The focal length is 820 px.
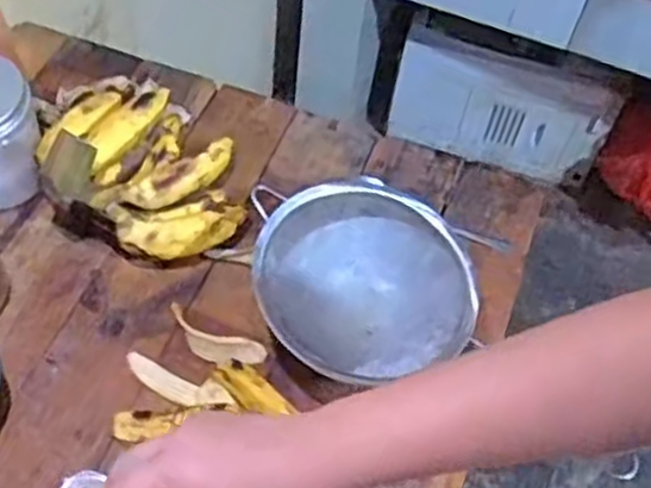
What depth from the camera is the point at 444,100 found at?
1731 millimetres

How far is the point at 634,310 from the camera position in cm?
40.4

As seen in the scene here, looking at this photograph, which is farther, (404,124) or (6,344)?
(404,124)

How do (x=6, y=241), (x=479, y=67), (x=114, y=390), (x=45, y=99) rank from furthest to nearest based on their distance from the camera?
1. (x=479, y=67)
2. (x=45, y=99)
3. (x=6, y=241)
4. (x=114, y=390)

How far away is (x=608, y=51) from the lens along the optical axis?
1.402 m

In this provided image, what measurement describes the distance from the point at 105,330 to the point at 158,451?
262 mm

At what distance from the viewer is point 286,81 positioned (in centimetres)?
170.6

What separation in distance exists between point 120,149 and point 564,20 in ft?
3.071

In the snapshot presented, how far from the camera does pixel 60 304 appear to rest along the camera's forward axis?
0.677m

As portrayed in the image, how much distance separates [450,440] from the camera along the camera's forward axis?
421 millimetres

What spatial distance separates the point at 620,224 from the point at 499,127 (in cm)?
34.0

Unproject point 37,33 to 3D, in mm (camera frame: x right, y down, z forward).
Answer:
(-300, -219, 849)

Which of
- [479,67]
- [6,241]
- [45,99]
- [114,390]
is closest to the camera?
[114,390]

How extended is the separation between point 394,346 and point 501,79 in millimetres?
1124

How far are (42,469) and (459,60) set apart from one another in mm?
1266

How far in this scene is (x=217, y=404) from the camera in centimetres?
62.6

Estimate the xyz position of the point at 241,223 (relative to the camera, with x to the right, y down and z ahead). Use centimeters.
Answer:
(-7.3, -1.8, 70.7)

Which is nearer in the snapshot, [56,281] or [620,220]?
[56,281]

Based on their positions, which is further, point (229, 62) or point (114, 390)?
point (229, 62)

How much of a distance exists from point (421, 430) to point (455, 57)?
51.87 inches

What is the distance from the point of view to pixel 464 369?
1.415 ft

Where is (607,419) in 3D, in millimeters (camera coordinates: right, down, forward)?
(138, 86, 400)

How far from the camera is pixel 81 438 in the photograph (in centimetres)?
61.3
